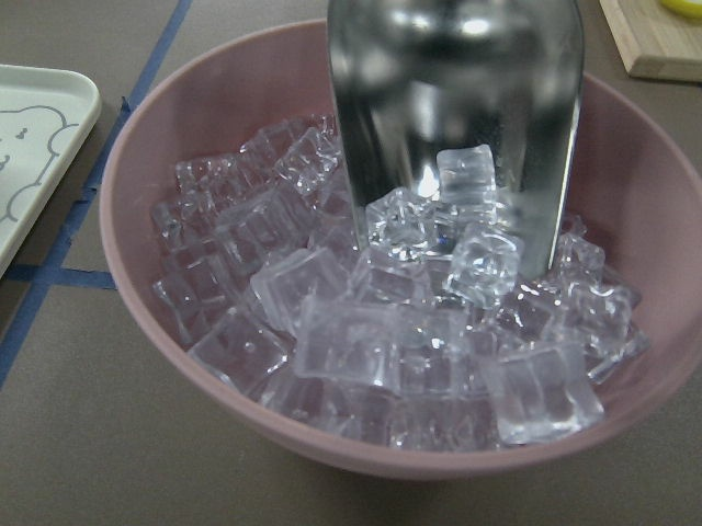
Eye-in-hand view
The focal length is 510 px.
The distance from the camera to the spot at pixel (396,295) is 180mm.
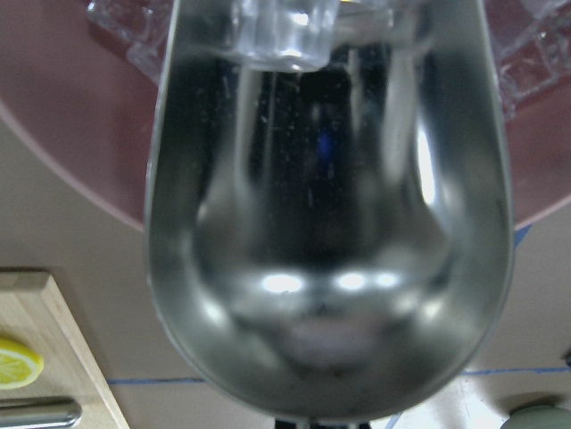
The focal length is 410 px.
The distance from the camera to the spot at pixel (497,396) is 517mm.
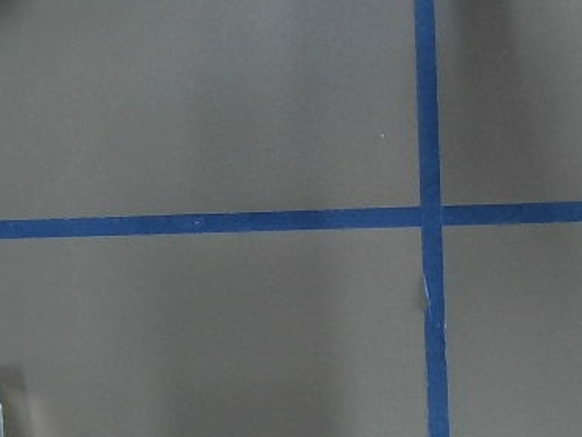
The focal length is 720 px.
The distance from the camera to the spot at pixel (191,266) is 372mm.
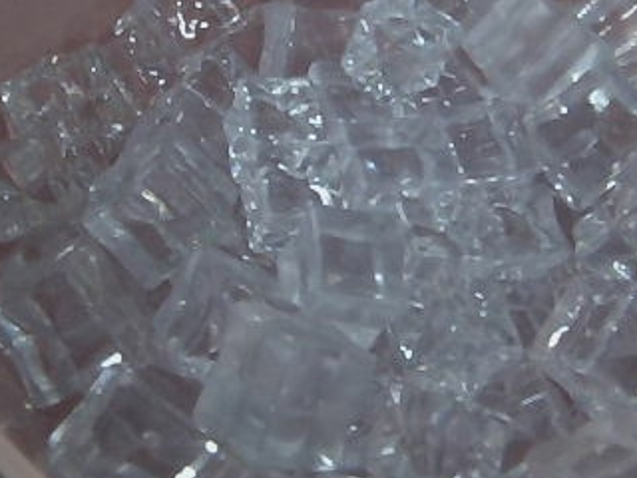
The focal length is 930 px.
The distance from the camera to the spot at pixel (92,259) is 189mm.
